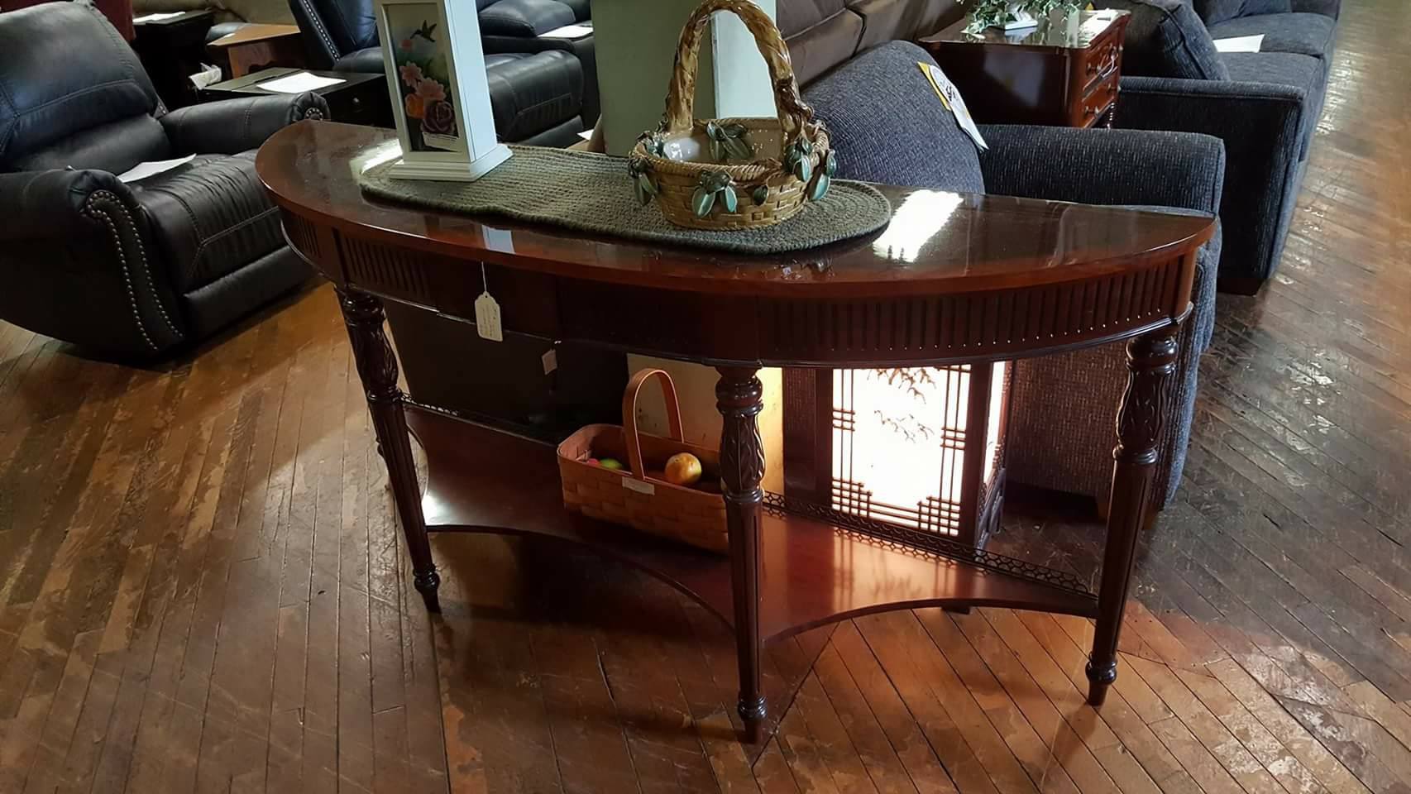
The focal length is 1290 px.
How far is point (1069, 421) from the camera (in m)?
2.550
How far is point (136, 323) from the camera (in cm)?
350.4
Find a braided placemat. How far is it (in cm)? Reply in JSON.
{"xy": [619, 210], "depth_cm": 192.8}
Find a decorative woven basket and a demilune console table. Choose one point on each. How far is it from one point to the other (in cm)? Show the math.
Decorative woven basket: at (643, 475), depth ≈ 228.5 cm
Demilune console table: at (737, 333), depth ≈ 176.5 cm
Gap in the image plane ≈ 27.3 cm
Depth gap = 228.5 − 176.5 = 52.0 cm
Total distance = √(gap in the image plane² + depth gap²) = √(27.3² + 52.0²) = 58.7 cm
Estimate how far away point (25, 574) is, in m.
2.748
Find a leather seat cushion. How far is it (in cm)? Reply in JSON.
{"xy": [209, 217], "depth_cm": 360.6}
